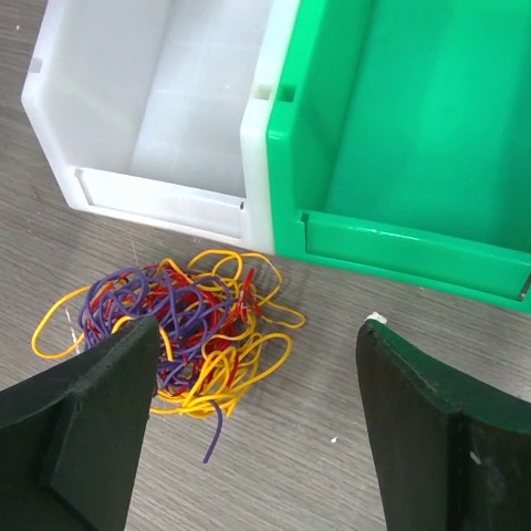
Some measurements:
left/right distance from the fingertips to the white bin seen at (x=154, y=76)
No need to be exact.
Answer:
For the fingers to line up with the white bin seen at (x=154, y=76), the hand should shift 6 cm to the left.
left/right distance from the fingertips to the green bin seen at (x=467, y=107)
No need to be exact.
Answer:
For the fingers to line up with the green bin seen at (x=467, y=107), the hand should shift 10 cm to the right.
How deep is the white bin seen at (x=154, y=76) relative to the fingertips, in the gripper's pointing direction? No need to be exact.
Answer:
Ignoring sideways offset, the white bin seen at (x=154, y=76) is ahead of the fingertips along the gripper's axis by 19 cm.
Forward gap along the tool axis between gripper tips and the green bin seen at (x=467, y=107)? No need to be exact.
Answer:
The forward offset of the green bin seen at (x=467, y=107) from the gripper's fingertips along the gripper's axis is 13 cm.
